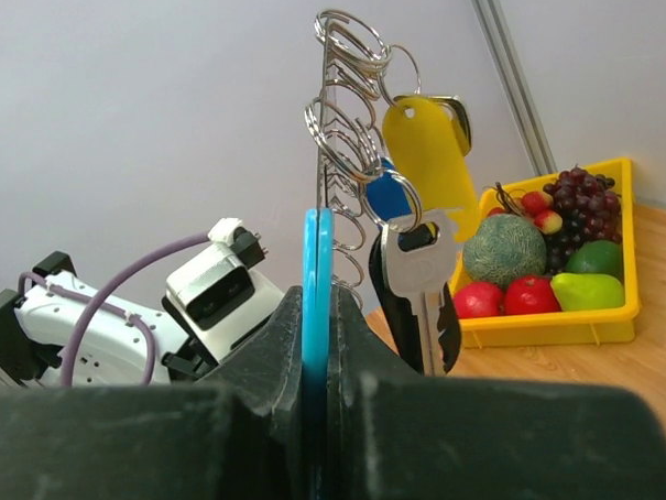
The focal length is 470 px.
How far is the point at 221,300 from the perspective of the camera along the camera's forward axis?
281 mm

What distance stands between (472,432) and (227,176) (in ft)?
2.616

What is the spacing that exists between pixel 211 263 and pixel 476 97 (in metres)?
0.768

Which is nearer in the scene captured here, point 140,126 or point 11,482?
point 11,482

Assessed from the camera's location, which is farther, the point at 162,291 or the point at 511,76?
the point at 511,76

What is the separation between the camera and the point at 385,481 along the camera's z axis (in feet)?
0.100

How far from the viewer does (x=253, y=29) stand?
2.425ft

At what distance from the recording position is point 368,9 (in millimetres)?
785

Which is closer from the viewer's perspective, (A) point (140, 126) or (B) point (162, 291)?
(A) point (140, 126)

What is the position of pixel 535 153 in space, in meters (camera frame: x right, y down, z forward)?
(0.407, -0.194, 0.956)

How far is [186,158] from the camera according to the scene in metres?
0.765

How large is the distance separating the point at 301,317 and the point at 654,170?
829 millimetres

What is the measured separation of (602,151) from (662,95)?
0.168 metres

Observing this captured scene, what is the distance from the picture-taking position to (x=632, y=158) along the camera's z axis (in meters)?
0.772

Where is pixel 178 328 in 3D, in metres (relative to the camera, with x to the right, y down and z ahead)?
(-0.139, 0.071, 0.422)

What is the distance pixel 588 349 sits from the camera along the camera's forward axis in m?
0.598

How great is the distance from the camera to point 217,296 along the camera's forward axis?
276 millimetres
